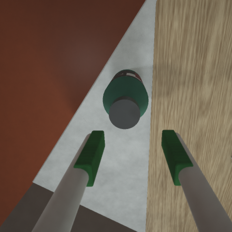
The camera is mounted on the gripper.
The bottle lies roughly 1.9 inches from the fingertips.
